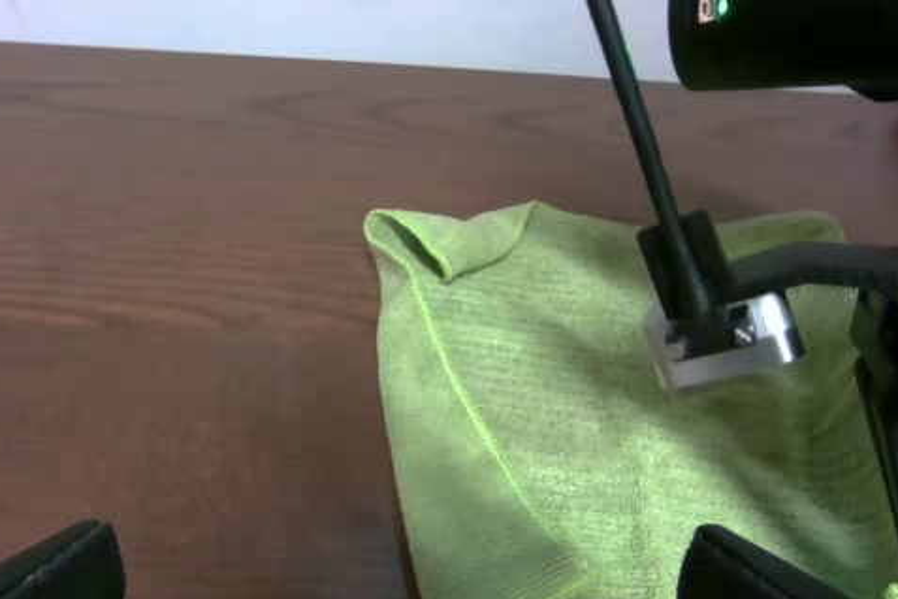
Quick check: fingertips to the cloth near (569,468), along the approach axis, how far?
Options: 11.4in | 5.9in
5.9in
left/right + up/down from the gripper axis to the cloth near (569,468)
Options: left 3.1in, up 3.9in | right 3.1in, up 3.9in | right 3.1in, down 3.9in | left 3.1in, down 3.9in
right 3.1in, down 3.9in
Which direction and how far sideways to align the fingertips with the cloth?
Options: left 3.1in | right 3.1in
right 3.1in
